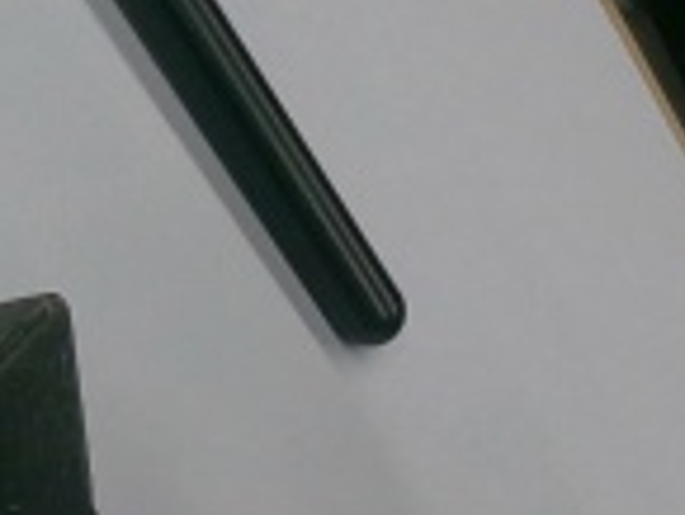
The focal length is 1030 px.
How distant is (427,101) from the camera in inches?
9.47

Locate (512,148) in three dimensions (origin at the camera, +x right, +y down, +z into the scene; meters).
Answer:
(0.044, -0.028, 0.264)

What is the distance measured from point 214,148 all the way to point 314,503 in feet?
0.193

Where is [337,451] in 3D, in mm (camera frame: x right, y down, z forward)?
(0, 31, 166)

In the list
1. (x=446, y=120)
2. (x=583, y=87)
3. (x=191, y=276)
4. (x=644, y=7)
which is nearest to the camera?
(x=191, y=276)

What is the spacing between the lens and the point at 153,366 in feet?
0.477

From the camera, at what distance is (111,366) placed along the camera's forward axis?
140 mm

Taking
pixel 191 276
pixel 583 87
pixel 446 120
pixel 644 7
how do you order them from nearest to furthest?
pixel 191 276 < pixel 446 120 < pixel 583 87 < pixel 644 7

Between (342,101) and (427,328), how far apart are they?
0.163ft

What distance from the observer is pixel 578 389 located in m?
0.236

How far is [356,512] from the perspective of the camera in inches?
6.39

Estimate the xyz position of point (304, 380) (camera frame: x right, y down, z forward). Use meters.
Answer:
(-0.006, 0.020, 0.167)

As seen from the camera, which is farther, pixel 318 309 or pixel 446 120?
pixel 446 120

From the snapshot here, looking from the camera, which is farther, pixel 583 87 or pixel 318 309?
pixel 583 87

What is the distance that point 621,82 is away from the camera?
1.161ft

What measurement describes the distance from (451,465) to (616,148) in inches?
6.61

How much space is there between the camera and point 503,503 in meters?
0.193

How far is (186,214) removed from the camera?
0.163 meters

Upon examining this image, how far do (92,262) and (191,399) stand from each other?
0.91 inches

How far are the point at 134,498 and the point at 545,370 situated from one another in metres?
0.119

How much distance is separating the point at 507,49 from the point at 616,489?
128mm

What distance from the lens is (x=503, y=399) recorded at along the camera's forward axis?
209 mm
